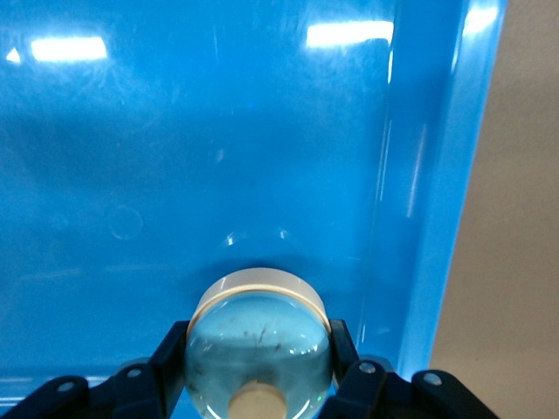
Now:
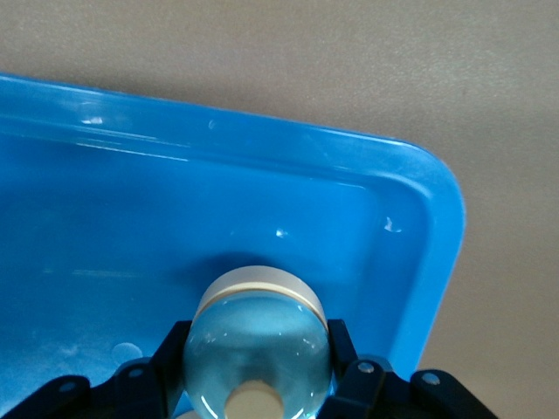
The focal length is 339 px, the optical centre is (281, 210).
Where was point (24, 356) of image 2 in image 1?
[14, 239]
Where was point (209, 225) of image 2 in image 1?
[193, 33]
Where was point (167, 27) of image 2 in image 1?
out of view
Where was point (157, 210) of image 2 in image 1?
[129, 21]
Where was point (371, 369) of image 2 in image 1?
on the gripper
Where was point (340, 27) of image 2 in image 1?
out of view
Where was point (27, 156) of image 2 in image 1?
out of view
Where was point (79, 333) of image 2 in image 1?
[68, 202]
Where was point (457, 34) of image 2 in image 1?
out of view
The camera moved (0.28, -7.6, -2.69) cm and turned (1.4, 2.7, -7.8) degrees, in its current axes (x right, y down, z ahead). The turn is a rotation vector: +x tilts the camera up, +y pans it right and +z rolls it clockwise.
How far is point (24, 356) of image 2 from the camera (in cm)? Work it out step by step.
Match in image 1: (14, 239)
Lens distortion: small
With the camera's turn undone = (14, 239) rotated by (-1.4, -2.7, 7.8) degrees = (-15, 209)
Disparity in y = 209 - 356 = -147 px
Pixels from centre = 209 - 210 = -1 px
Depth = (focal length * move down - pixels from centre * move ahead) / disparity = (339 * (-7.6) - (-1) * (-2.69)) / (-147) = (-2576.4 - 2.69) / (-147) = -2579.09 / (-147) = 17.5 cm
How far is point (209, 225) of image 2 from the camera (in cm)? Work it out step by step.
Match in image 1: (193, 33)
Lens distortion: small
With the camera's turn undone = (193, 33) rotated by (-1.4, -2.7, 7.8) degrees = (201, 30)
Disparity in y = 30 - 225 = -195 px
Pixels from centre = 30 - 210 = -180 px
Depth = (focal length * move down - pixels from centre * move ahead) / disparity = (339 * (-7.6) - (-180) * (-2.69)) / (-195) = (-2576.4 - 484.2) / (-195) = -3060.6 / (-195) = 15.7 cm
